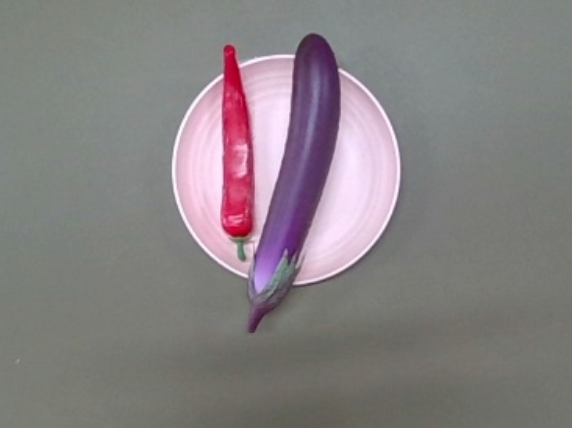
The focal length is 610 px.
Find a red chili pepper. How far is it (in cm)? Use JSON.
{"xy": [236, 155], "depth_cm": 51.7}
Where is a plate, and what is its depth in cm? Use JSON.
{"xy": [364, 172], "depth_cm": 53.3}
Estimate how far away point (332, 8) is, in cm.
53.0
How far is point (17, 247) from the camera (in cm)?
56.0
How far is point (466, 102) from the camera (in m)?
0.536
